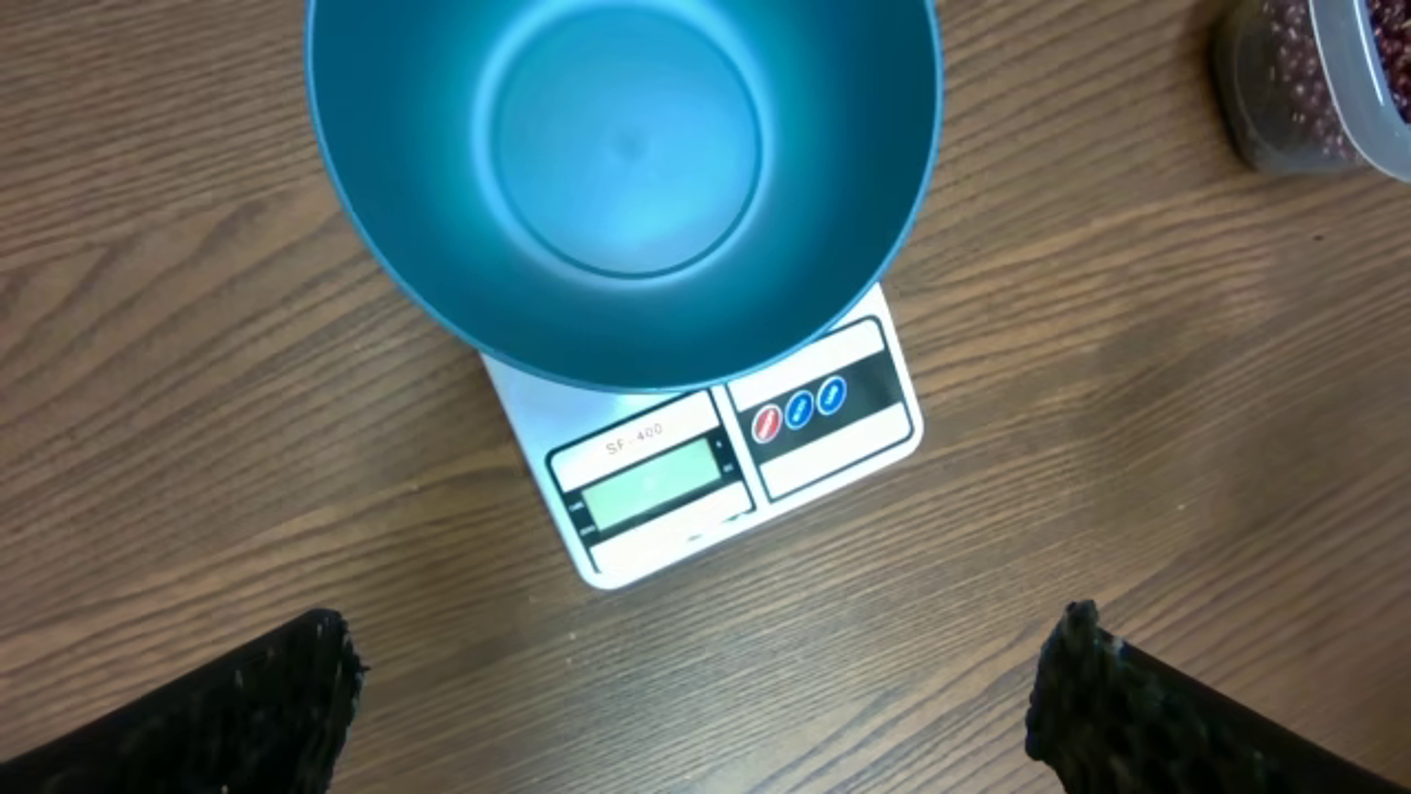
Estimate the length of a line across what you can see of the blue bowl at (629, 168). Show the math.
Physical size ≈ 15.3 cm
Edges: (340, 195), (924, 195)
Apparent size = 924 - 340 = 584 px
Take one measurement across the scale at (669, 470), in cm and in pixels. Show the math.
Physical size ≈ 15.1 cm
Edges: (537, 479), (895, 336)
Apparent size = √((895 - 537)² + (479 - 336)²) = 386 px
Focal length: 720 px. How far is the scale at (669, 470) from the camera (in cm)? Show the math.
Depth = focal length · physical size / apparent size = 720 · 15.1 / 386 = 28.2 cm
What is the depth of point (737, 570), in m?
0.30
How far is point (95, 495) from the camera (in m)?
0.26
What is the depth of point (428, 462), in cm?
28.1
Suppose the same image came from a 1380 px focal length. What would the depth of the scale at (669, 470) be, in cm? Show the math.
Depth = focal length · physical size / apparent size = 1380 · 15.1 / 386 = 54.0 cm
